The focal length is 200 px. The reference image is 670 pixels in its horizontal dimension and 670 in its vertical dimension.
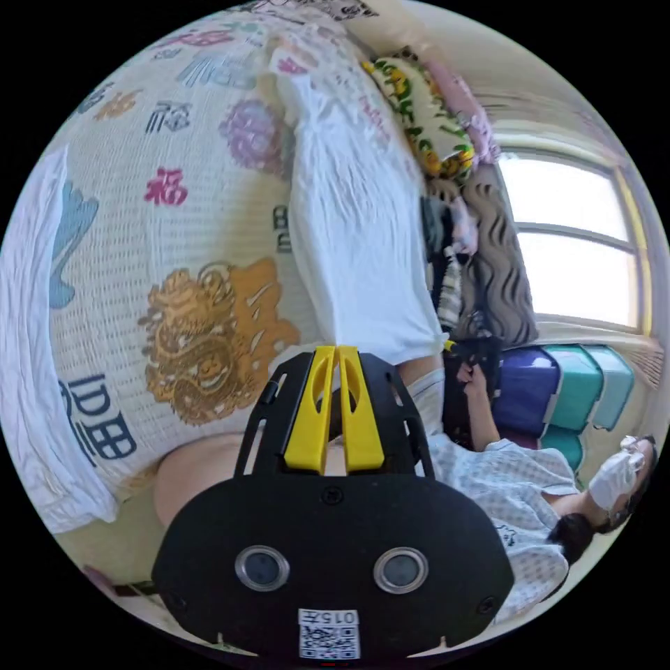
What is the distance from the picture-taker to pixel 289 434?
69 mm

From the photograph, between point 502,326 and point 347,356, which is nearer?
point 347,356

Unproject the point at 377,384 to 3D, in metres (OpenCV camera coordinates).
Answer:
(0.018, 0.020, 0.091)

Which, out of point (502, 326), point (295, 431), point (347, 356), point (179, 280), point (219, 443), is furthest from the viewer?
point (502, 326)

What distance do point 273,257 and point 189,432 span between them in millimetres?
232

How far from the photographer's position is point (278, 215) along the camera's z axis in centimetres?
21.6

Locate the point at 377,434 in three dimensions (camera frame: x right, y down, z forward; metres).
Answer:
(0.015, 0.035, 0.069)

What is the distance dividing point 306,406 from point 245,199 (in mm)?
239

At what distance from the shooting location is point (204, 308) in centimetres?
17.5

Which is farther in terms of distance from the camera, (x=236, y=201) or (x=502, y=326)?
(x=502, y=326)

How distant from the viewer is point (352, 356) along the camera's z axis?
0.112 m

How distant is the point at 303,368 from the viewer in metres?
0.100

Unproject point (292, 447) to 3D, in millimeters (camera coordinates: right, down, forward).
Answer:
(-17, 38, 65)

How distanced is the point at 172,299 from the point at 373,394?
19.7 cm

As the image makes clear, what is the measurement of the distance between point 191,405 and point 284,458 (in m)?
0.179

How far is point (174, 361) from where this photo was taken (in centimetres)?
15.3

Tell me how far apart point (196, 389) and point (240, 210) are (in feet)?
0.675

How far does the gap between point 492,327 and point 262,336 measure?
1270 mm

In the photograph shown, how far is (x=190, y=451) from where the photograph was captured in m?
0.160

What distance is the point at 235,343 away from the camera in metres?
0.207

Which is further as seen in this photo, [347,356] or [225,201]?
[225,201]

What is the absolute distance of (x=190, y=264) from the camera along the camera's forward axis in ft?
0.506

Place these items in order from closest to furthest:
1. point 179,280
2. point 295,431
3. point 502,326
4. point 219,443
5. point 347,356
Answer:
point 295,431, point 347,356, point 179,280, point 219,443, point 502,326
